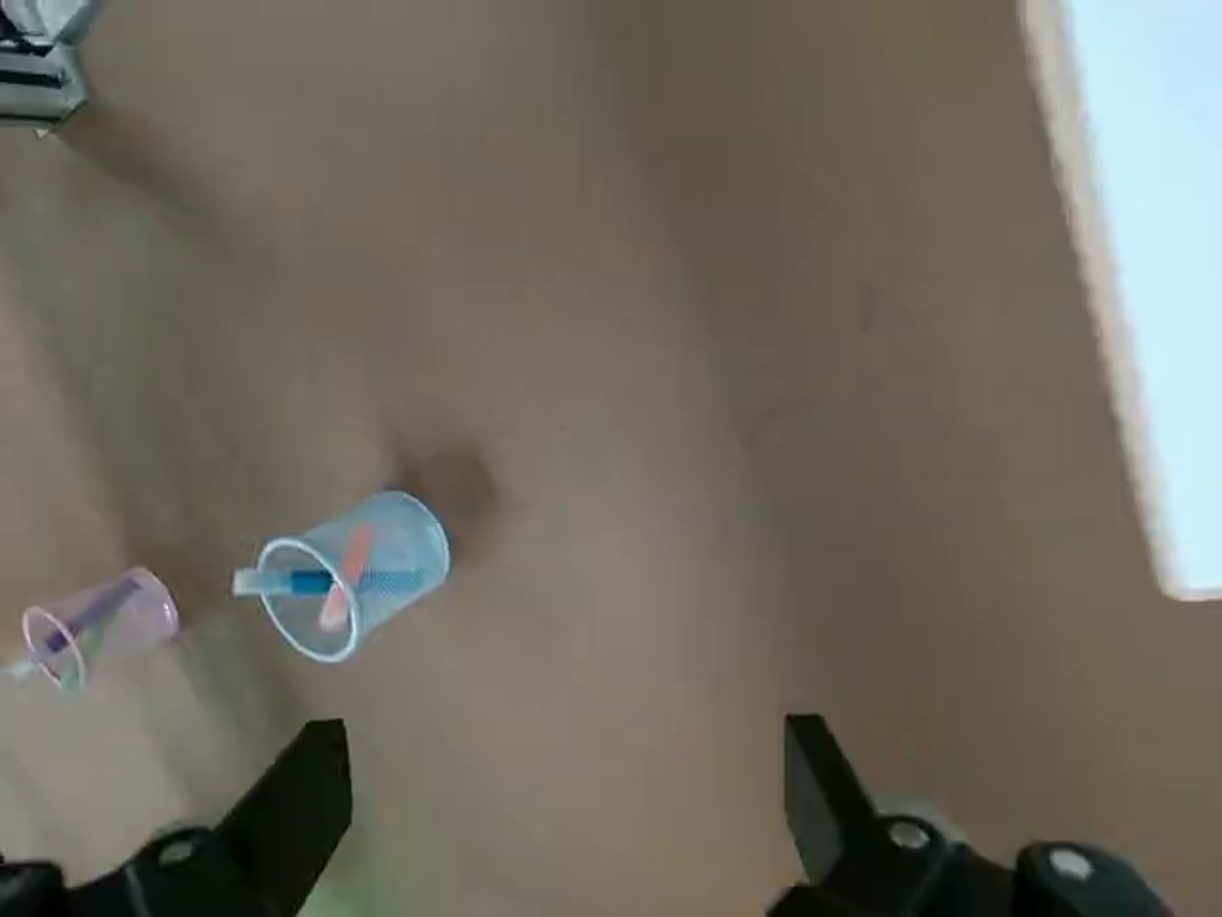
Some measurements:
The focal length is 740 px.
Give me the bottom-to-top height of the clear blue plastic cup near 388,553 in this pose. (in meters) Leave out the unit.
0.096
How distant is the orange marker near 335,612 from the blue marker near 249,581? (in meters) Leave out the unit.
0.060
